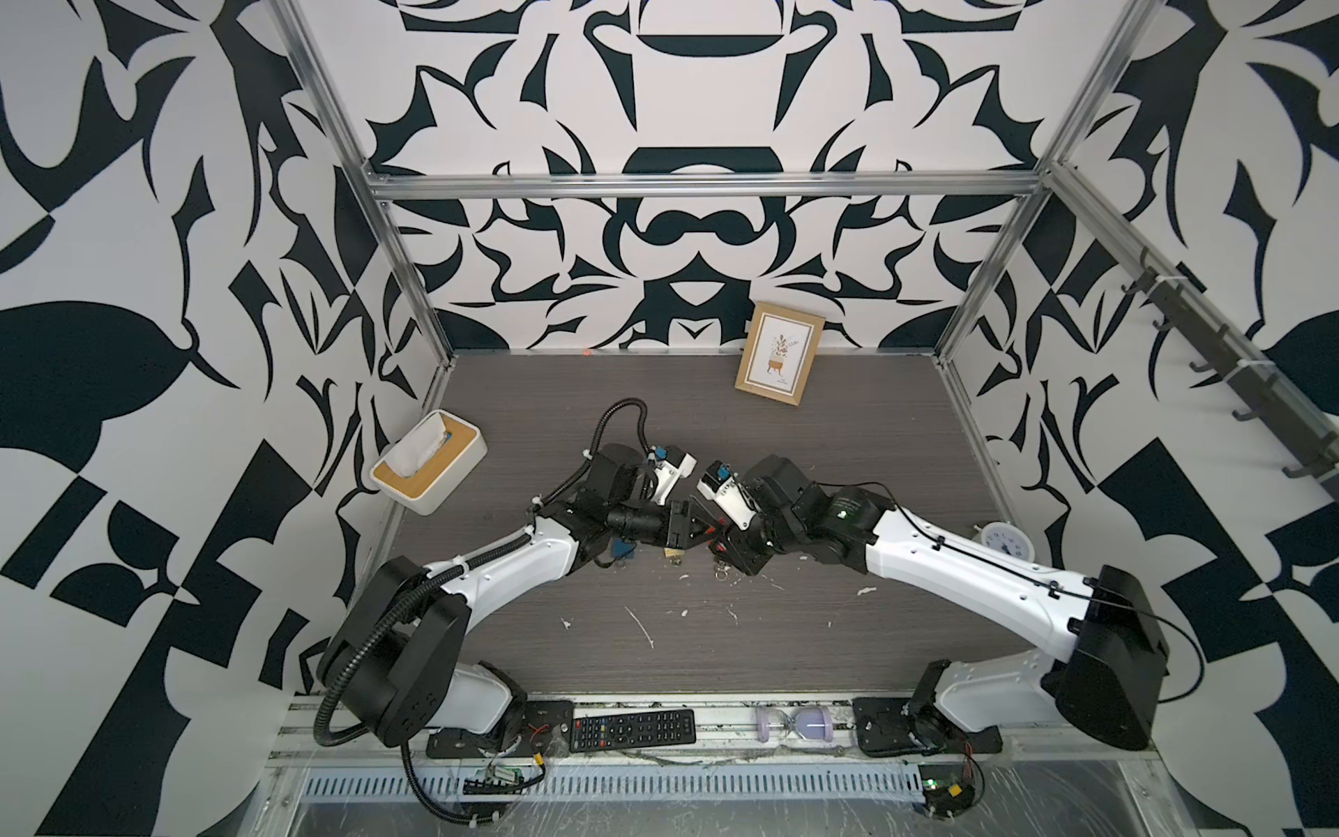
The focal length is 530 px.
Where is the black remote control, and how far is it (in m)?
(612, 732), 0.738 m
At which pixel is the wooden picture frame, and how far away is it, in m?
(781, 351), 1.116 m
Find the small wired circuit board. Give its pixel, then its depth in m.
(505, 780), 0.714 m
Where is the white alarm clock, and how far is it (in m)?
(1008, 536), 0.924 m
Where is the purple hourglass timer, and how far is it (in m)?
(815, 723), 0.734 m
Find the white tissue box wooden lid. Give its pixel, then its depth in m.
(415, 473), 0.972 m
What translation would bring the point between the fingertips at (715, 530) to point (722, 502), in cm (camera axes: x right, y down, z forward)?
0.4, -5.7, -8.3
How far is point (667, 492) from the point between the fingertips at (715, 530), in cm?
10.7
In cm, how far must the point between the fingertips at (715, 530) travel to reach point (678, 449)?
13.5
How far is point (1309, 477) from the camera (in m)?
0.537
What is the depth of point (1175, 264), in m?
0.714
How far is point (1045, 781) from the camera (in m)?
0.721
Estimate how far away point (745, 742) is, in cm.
74.8
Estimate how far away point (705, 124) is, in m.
0.894
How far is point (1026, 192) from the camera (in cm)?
97.0
